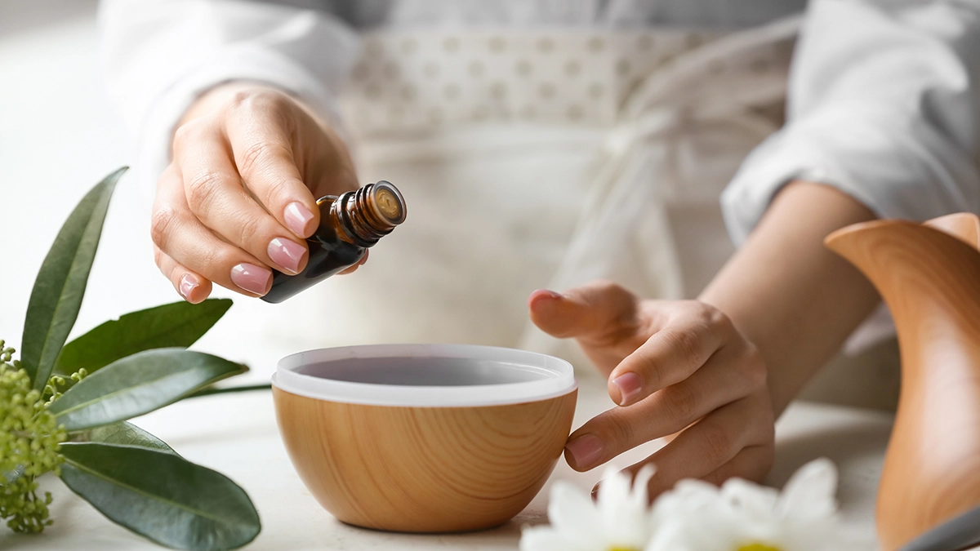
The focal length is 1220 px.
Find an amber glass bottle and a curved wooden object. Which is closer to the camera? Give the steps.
Amber glass bottle: at (343, 235), depth ~ 52.3 cm
Curved wooden object: at (422, 459), depth ~ 47.0 cm
Depths: 47.0 < 52.3
Answer: curved wooden object
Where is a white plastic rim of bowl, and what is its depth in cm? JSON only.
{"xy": [475, 374], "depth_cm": 53.9}
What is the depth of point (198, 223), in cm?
56.6
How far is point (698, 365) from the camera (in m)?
0.552
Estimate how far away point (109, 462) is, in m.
0.472
